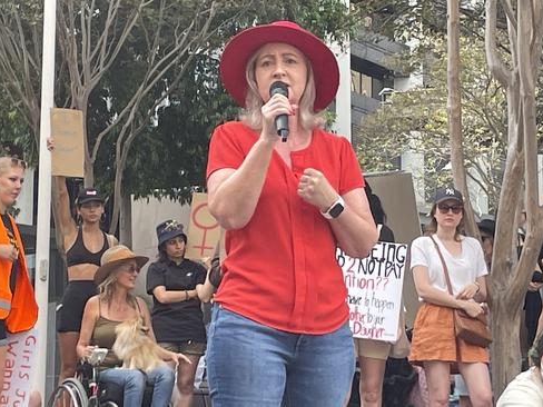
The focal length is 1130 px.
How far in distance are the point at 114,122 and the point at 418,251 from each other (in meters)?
9.85

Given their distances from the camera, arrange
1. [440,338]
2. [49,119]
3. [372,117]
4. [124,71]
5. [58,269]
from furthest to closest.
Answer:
1. [372,117]
2. [58,269]
3. [124,71]
4. [49,119]
5. [440,338]

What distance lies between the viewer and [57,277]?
2473 centimetres

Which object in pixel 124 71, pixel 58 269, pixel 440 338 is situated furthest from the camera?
pixel 58 269

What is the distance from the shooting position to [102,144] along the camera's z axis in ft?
62.6

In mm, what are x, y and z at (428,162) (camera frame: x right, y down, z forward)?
(4740, -1223, 34043)

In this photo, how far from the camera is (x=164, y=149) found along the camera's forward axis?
19712 mm

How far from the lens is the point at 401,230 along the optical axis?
465 inches

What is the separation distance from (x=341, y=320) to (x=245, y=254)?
38 cm

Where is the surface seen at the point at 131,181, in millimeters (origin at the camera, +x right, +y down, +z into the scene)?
(-2376, -369, 19382)

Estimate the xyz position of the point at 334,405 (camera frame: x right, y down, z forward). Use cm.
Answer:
(19, 62, 347)

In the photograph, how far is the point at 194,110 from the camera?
1953cm

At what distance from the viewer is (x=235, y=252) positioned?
3504 millimetres

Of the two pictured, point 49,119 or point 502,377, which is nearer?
point 502,377

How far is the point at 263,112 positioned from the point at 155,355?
5.87m

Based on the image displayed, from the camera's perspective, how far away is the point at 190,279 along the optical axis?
9.66 meters

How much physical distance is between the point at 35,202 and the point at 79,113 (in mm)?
15293

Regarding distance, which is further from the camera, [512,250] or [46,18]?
[46,18]

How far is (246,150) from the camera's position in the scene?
357cm

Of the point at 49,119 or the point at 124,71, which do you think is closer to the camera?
the point at 49,119

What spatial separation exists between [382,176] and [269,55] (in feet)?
28.8

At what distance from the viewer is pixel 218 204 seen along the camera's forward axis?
338 cm

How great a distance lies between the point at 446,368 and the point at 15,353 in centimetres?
293
